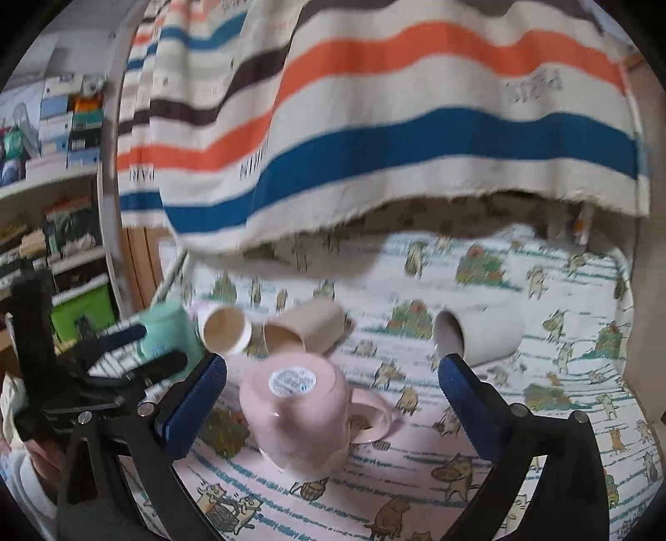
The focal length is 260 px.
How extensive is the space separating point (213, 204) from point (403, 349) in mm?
426

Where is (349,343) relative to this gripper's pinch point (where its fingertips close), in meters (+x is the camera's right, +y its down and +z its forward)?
(0.023, 0.057, 0.247)

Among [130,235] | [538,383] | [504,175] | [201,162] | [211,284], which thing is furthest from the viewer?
[130,235]

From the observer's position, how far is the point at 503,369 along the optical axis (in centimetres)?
28.0

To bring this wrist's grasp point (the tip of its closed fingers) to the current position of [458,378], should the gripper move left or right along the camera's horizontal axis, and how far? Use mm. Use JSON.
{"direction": "right", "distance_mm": 49}

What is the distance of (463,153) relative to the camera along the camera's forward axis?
23.9 centimetres

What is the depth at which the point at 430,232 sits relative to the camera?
380mm

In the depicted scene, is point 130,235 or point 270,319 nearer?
point 270,319

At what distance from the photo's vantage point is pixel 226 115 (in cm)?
39.0

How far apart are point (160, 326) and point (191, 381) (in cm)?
25.6

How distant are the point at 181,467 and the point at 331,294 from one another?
34.8 cm

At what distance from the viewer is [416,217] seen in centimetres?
44.6

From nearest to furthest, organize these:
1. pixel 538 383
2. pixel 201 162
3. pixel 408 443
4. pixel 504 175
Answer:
pixel 408 443 < pixel 538 383 < pixel 504 175 < pixel 201 162

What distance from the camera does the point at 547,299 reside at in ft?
0.93

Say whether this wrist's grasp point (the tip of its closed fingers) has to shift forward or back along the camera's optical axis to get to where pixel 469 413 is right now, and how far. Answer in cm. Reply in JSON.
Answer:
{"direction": "back", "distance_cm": 5.5}

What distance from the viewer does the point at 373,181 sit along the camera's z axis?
1.014 feet

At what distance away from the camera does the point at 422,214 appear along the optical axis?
0.45 m

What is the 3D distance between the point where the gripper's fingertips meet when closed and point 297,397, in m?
0.06

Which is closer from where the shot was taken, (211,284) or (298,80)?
(298,80)

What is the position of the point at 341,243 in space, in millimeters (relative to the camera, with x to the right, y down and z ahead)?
(14, -60, 406)

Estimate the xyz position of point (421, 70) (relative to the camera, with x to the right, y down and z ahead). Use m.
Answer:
(0.111, -0.266, 0.226)

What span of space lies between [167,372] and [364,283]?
319mm

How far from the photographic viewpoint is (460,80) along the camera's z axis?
208 millimetres

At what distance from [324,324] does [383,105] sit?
12.17 inches

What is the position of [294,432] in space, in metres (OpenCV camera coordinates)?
(-0.025, 0.097, 0.142)

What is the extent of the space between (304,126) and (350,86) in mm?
83

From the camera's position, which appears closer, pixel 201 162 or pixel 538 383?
pixel 538 383
